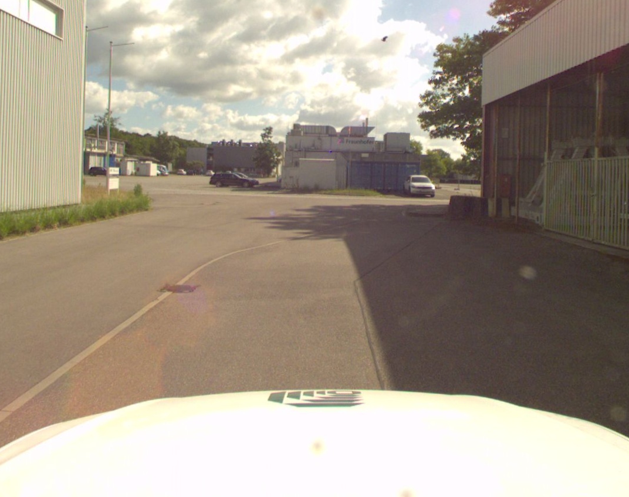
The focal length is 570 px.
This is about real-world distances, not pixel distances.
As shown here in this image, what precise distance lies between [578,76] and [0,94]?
18324mm

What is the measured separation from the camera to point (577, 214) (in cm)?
1306

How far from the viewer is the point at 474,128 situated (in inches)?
1221

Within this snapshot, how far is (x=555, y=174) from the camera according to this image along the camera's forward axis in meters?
14.3

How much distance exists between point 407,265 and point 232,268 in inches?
115

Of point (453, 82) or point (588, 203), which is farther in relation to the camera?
point (453, 82)

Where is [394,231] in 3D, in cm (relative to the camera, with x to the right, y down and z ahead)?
(213, -50, 1546)

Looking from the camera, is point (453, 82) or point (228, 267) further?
point (453, 82)

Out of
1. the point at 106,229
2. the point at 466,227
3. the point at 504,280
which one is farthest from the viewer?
the point at 466,227

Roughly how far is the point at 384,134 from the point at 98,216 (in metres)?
43.2

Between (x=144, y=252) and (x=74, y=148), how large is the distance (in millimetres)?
10736

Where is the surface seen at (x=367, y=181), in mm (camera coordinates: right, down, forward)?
(4392, -5790, 48186)

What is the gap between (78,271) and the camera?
344 inches

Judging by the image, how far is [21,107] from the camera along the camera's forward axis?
52.6 feet

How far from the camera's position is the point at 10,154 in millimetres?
15650

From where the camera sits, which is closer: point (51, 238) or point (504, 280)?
point (504, 280)

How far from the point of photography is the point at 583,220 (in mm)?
12772

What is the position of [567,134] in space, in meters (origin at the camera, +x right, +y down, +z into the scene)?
(8.76, -3.97, 19.58)

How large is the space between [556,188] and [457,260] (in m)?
5.68

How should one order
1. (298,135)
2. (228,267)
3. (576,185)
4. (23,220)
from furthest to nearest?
(298,135) > (576,185) > (23,220) > (228,267)

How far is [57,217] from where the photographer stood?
13493 mm

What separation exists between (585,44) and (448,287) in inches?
286

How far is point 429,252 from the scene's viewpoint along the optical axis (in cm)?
1114
